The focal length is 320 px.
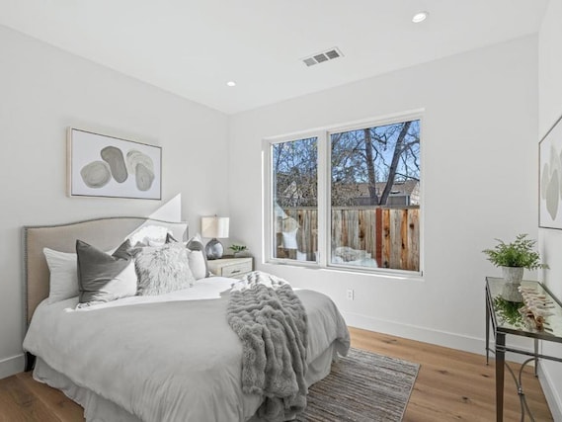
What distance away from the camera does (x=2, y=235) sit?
7.99 ft

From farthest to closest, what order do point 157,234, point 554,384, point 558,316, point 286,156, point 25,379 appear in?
point 286,156
point 157,234
point 25,379
point 554,384
point 558,316

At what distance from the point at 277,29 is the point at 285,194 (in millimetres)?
2115

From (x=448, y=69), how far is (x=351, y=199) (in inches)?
62.2

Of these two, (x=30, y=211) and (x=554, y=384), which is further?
(x=30, y=211)

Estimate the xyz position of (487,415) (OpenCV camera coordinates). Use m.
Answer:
(1.27, 1.26, 2.01)

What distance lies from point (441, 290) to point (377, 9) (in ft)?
8.00

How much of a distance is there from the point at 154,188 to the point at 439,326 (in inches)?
126

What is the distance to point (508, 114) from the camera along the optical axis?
275 centimetres

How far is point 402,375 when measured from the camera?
2502 millimetres

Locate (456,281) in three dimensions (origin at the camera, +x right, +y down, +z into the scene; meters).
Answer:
(1.61, 0.64, 2.97)

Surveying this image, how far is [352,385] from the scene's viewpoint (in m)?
2.34

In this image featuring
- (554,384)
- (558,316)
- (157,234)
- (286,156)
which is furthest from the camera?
(286,156)

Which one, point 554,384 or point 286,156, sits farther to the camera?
point 286,156

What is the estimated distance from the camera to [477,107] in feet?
9.44

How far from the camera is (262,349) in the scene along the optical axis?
1691 millimetres

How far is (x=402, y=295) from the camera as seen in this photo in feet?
10.7

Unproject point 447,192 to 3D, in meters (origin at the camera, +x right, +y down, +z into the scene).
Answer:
(1.55, -0.17, 3.03)

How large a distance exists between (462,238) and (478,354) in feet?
3.32

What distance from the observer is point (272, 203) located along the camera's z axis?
4374 millimetres

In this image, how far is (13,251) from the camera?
2492mm

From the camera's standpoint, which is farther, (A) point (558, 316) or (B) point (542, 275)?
(B) point (542, 275)

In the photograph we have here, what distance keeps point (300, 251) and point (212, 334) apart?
97.6 inches
